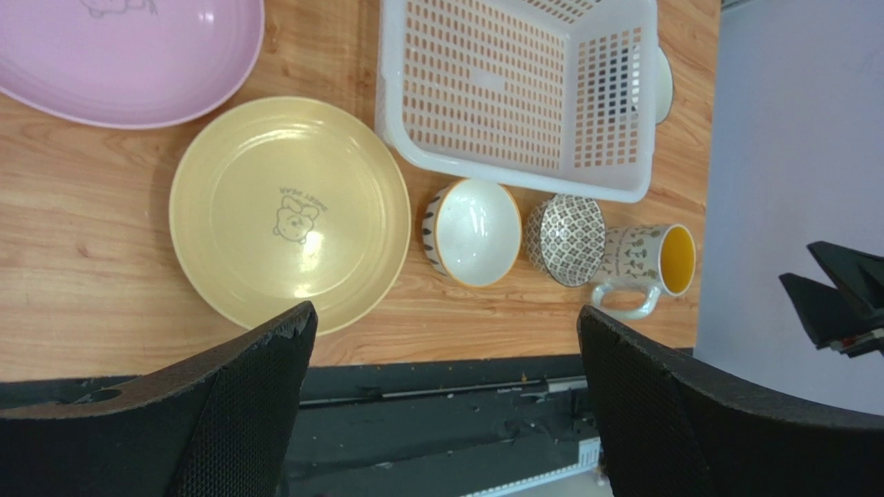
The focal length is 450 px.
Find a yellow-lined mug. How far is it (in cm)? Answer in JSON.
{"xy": [649, 259], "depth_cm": 52.4}
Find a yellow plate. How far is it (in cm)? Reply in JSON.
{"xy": [290, 211], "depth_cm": 38.8}
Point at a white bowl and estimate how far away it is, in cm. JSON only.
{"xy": [471, 216], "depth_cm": 46.5}
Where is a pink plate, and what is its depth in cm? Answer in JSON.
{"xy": [130, 64], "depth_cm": 32.0}
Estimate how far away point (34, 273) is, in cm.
29.6
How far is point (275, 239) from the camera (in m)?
0.38
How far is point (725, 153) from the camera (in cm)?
80.6
